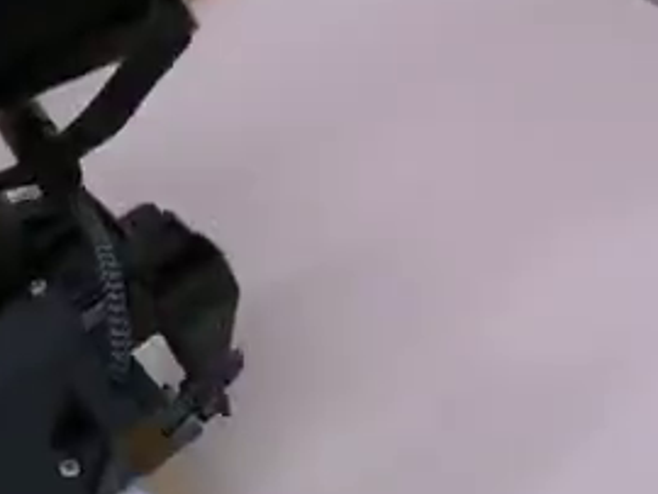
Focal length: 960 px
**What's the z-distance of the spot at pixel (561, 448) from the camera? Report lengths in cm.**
Around 36.2 cm.

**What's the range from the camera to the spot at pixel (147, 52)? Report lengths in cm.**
Around 22.5 cm.

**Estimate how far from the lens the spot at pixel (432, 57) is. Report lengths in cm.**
Around 50.7 cm.

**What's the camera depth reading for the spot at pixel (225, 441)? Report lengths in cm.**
Around 37.8 cm.

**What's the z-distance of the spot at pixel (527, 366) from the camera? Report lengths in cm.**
Around 38.6 cm.

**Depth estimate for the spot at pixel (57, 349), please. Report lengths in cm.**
Around 24.1 cm.

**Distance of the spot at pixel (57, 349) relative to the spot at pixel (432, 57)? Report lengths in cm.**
Around 31.9 cm.

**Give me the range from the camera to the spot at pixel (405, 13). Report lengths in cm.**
Around 53.1 cm.

